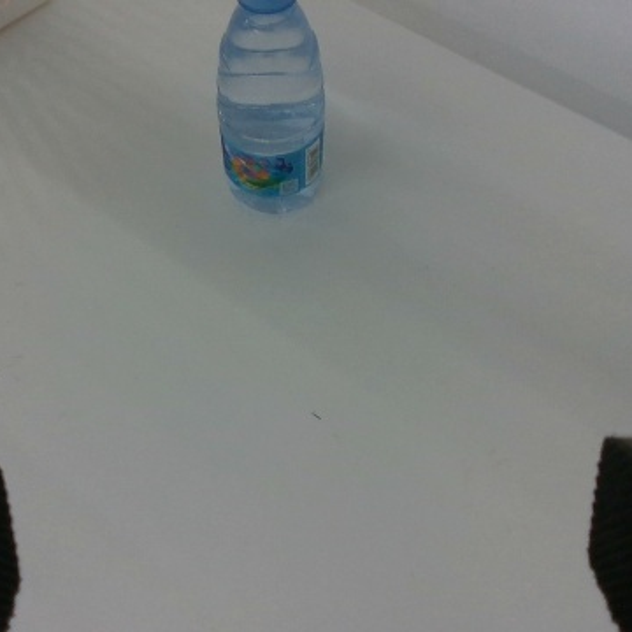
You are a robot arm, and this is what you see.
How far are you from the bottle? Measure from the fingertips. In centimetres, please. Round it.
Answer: 37
